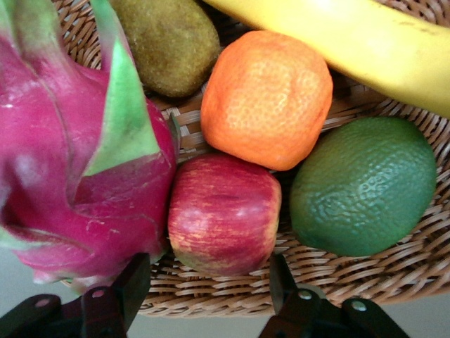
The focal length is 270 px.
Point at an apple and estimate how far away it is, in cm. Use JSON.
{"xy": [226, 200], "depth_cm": 13.9}
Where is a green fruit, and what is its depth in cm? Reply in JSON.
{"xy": [364, 184], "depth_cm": 13.0}
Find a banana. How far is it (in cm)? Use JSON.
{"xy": [394, 52], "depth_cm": 12.5}
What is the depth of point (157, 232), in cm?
15.4
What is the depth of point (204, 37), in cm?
15.1
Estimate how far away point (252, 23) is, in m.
0.143
